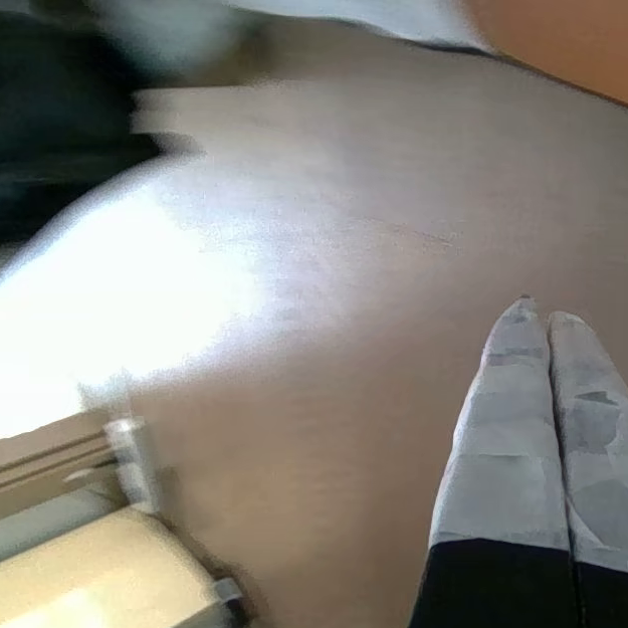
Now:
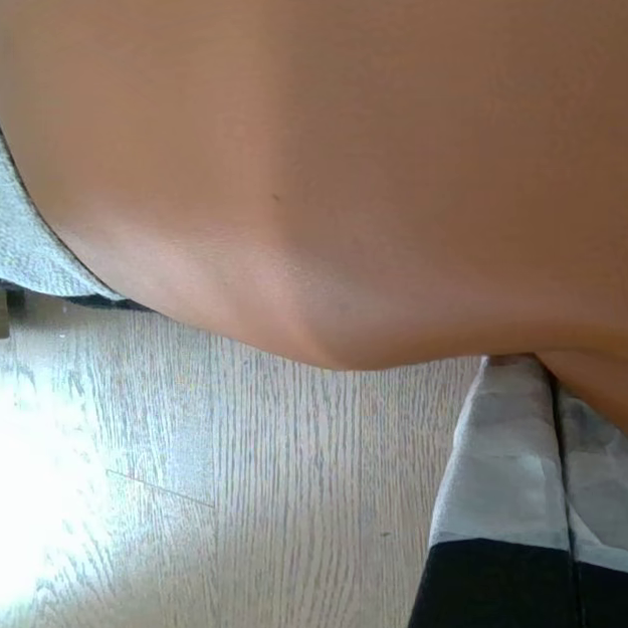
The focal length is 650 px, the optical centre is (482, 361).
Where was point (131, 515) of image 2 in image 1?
[368, 251]
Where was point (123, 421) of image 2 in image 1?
[359, 164]
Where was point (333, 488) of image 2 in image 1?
[570, 219]
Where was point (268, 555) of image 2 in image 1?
[499, 285]
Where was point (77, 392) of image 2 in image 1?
[317, 138]
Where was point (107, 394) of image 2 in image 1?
[344, 140]
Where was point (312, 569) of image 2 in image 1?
[543, 297]
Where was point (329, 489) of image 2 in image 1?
[565, 220]
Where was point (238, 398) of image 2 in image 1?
[477, 132]
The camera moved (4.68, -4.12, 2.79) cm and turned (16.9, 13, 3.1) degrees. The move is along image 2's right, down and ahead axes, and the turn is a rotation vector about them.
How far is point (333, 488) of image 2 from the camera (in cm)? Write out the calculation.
Same point in image 1: (570, 219)
Lens distortion: small
Corrected for the turn = (570, 219) rotated by (-16.9, -13, -3.1) degrees = (418, 413)
Parallax in x = 418 - 333 = 85 px
Pixels from centre = 418 - 482 = -64 px
Depth = (focal length * move right - pixels from centre * move ahead) / parallax = (650 * 4.68 - (-64) * 2.79) / 85 = (3042 - (-178.56)) / 85 = 3220.56 / 85 = 37.9 cm
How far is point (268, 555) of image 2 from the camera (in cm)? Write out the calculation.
Same point in image 1: (499, 285)
Lens distortion: small
Corrected for the turn = (499, 285) rotated by (-16.9, -13, -3.1) degrees = (349, 483)
Parallax in x = 349 - 268 = 81 px
Pixels from centre = 349 - 482 = -133 px
Depth = (focal length * move right - pixels from centre * move ahead) / parallax = (650 * 4.68 - (-133) * 2.79) / 81 = (3042 - (-371.07)) / 81 = 3413.07 / 81 = 42.1 cm
